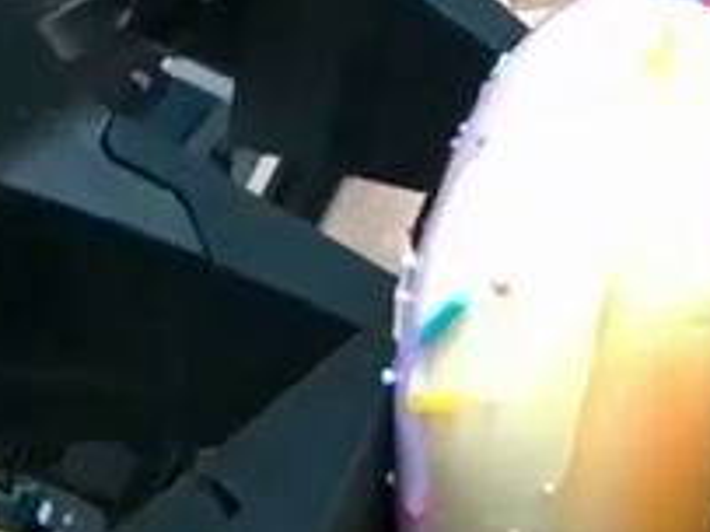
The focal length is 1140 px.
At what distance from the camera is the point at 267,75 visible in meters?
0.176

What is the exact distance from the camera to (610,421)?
8.0cm

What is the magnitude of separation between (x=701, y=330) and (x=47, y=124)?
0.230 feet

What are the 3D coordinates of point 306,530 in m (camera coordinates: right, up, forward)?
(-0.003, -0.015, 0.069)

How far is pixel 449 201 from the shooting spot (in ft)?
0.289

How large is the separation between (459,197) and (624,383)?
0.019m

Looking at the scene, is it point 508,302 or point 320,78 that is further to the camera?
point 320,78

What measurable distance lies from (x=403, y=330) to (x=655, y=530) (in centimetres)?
2.3

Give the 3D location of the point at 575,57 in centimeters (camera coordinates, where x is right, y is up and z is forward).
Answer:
(1.8, 1.7, 9.0)

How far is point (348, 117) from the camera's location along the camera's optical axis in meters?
0.169

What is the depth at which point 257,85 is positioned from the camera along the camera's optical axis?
0.178m

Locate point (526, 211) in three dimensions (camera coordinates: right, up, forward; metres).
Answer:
(0.013, 0.004, 0.083)

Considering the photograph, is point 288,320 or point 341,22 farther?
point 341,22

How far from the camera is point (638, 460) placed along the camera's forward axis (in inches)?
3.15

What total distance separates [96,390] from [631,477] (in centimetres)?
6.7

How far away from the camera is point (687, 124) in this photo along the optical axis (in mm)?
85

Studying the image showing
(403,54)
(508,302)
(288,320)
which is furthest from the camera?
(403,54)

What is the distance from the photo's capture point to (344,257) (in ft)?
0.383

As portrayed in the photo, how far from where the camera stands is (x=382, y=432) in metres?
0.087

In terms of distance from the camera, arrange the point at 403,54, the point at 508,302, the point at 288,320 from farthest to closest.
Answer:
the point at 403,54 → the point at 288,320 → the point at 508,302

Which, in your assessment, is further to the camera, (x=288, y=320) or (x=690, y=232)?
(x=288, y=320)

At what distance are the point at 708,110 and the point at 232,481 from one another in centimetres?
4.5

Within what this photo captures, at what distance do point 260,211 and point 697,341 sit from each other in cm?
5.2
